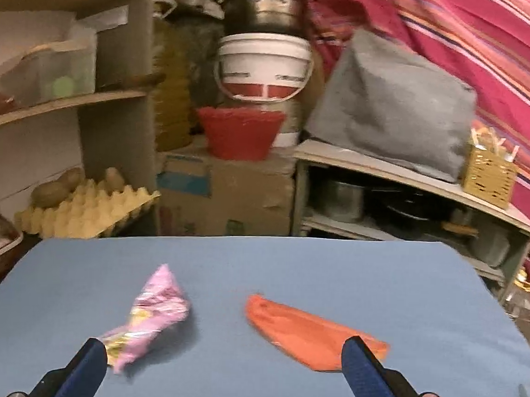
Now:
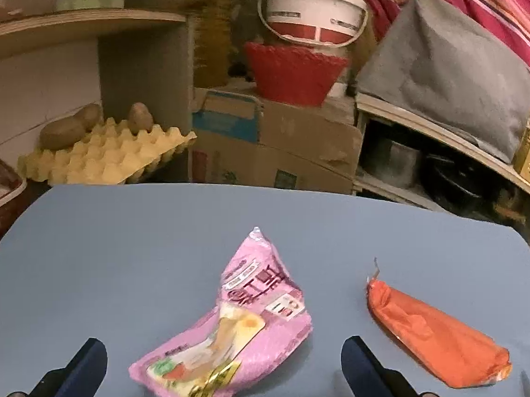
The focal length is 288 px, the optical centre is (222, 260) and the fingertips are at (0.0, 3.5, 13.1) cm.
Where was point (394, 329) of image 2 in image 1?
[262, 328]
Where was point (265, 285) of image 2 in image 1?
[164, 297]
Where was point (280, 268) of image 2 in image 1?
[179, 288]
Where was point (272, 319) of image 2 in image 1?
[158, 314]
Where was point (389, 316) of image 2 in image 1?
[258, 319]
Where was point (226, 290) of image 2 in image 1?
[138, 300]
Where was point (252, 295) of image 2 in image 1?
[153, 303]
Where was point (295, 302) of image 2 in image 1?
[180, 307]
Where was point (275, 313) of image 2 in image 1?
[162, 311]
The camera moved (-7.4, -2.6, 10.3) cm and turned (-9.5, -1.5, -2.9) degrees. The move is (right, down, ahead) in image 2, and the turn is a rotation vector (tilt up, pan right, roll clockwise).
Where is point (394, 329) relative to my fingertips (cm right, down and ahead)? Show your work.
Match in image 1: (262, 328)
Lens distortion: too large to triangulate
Depth ~ 16.2 cm
Right of the camera ~ 11.4 cm
Down from the camera ~ 4.5 cm
From the fingertips = (right, down, depth) - fingertips = (11.4, 4.5, 16.2) - (0.0, 3.5, 13.1) = (11.4, 1.0, 3.1) cm
If I closed now, would that point be between the fingertips? no
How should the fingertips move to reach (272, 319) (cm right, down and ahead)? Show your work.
Match in image 1: (158, 314)
Lens distortion: small
With the camera's turn undone = (158, 314) rotated by (9.5, 1.5, 2.9) degrees = (165, 262)
Parallax in x = 165 - 272 = -107 px
Pixels from centre = 165 - 222 = -57 px
Depth = (focal length * move right - pixels from centre * move ahead) / parallax = (288 * (-7.4) - (-57) * 10.3) / (-107) = (-2131.2 - (-587.1)) / (-107) = -1544.1 / (-107) = 14.4 cm
Right of the camera = (x - centre x) * depth / focal length = (272 - 222) * 14.4 / 288 = 2.5 cm
Down from the camera = (y - centre y) * depth / focal length = (319 - 260) * 14.4 / 288 = 3.0 cm
From the fingertips = (right, down, depth) - fingertips = (2.5, 3.0, 14.4) - (0.0, 3.5, 13.1) = (2.5, -0.5, 1.3) cm
If I closed now, would that point be between the fingertips? maybe
